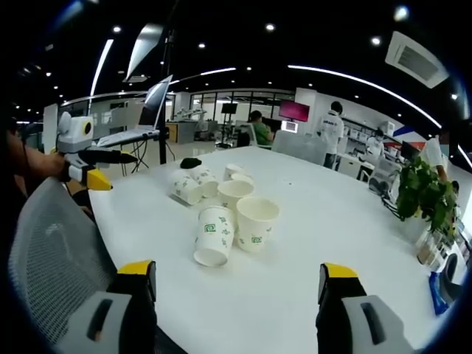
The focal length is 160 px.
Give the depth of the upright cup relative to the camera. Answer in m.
The upright cup sits about 0.228 m away.
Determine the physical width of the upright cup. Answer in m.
It measures about 0.055 m.
